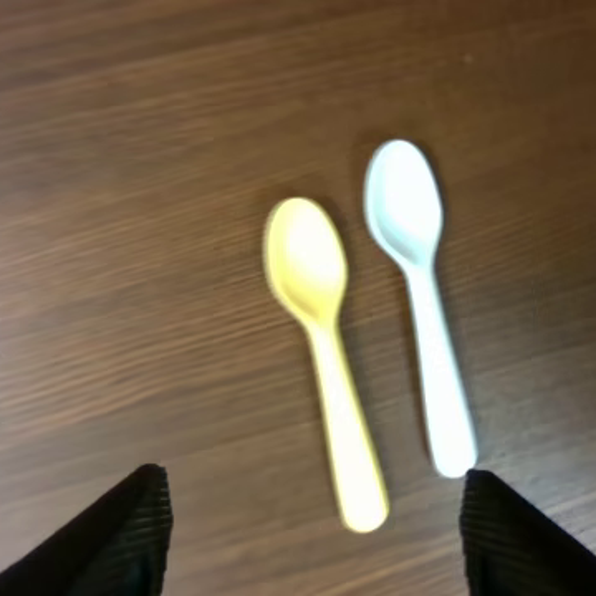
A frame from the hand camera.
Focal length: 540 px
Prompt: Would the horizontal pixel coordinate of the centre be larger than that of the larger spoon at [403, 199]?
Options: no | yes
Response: no

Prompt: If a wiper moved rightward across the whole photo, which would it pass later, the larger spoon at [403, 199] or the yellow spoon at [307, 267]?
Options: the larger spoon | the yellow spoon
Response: the larger spoon

